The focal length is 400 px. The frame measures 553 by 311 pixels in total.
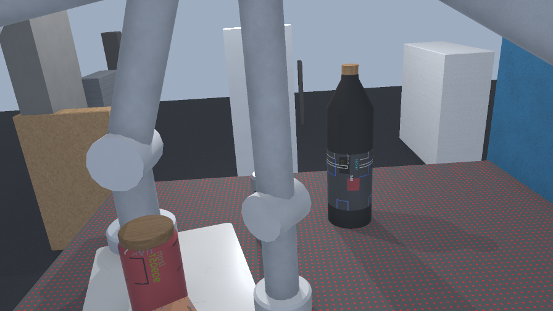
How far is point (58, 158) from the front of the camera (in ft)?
5.816

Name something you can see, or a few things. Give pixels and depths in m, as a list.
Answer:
- jar (152,262): 0.544 m
- bottle (349,152): 0.732 m

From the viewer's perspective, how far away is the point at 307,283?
585 mm

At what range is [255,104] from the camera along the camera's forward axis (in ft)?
1.526

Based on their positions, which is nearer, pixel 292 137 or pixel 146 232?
pixel 146 232

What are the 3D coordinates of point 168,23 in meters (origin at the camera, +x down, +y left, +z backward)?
(-0.209, 0.171, -0.638)

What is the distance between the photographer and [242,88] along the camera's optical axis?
1.974m

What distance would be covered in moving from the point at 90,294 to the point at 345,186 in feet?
1.556

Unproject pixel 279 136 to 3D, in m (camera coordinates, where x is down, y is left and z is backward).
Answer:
(-0.022, -0.003, -0.476)

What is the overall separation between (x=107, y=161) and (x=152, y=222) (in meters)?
0.172

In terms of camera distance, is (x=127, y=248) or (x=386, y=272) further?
(x=386, y=272)

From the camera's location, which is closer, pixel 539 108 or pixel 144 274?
pixel 144 274

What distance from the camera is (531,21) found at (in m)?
0.230

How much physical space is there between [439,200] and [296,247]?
18.23 inches

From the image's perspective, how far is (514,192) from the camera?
0.887 meters

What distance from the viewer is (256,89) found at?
45.8cm

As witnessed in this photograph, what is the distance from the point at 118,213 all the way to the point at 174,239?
0.237 metres

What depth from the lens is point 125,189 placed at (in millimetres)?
700
